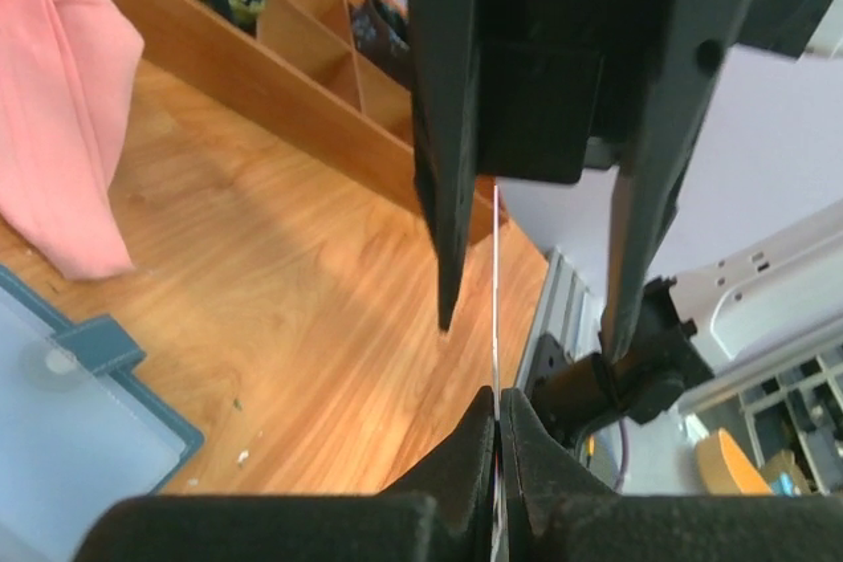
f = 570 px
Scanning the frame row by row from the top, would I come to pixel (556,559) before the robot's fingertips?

No.

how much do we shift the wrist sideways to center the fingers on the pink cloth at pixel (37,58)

22.3 centimetres to the left.

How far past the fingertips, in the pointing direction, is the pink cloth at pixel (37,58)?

The pink cloth at pixel (37,58): 18.0 centimetres.

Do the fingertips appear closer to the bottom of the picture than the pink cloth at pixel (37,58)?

Yes.

